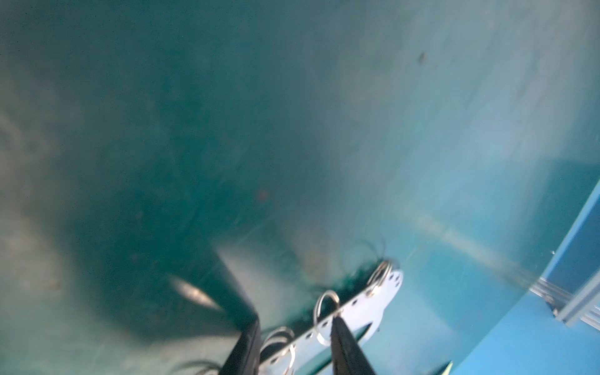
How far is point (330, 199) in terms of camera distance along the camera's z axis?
0.08 metres

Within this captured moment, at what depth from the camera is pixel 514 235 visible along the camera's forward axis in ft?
0.81

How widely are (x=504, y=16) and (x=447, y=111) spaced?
3.7 cm

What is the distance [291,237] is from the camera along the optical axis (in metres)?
0.08

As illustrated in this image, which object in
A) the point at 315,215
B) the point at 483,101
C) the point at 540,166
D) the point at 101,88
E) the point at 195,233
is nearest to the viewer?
the point at 101,88

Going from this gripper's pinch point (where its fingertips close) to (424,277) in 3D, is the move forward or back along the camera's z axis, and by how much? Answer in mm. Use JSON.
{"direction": "forward", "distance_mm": 74}

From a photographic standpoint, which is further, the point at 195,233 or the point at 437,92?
the point at 437,92

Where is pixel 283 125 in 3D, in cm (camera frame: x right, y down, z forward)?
(-0.4, -2.2, 6.2)

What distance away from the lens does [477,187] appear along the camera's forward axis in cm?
14.4

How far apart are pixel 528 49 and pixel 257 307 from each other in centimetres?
17.2

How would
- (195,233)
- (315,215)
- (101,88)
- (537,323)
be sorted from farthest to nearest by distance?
(537,323)
(315,215)
(195,233)
(101,88)

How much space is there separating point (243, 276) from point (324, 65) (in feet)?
0.23

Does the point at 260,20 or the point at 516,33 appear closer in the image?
the point at 260,20

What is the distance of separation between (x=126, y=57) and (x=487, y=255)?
0.32 meters

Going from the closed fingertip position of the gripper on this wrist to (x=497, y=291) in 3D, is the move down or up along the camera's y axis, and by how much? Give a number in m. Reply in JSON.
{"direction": "down", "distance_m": 0.083}

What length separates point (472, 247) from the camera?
19.3 cm

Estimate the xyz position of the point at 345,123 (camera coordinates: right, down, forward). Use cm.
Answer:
(1.7, -2.6, 7.2)

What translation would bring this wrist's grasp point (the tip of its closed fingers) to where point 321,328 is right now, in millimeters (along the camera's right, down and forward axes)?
(15, 14, 25)

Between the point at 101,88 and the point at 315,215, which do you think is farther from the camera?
the point at 315,215

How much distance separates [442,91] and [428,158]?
0.03 m

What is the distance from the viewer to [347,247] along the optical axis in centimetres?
10.3

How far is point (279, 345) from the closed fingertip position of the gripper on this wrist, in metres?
0.02

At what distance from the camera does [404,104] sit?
81mm

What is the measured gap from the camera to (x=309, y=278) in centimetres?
9.9

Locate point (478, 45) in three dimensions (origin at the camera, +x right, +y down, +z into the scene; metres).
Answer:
(0.075, -0.061, 0.086)

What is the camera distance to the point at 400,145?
0.295 feet

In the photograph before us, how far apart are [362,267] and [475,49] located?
10.4 cm
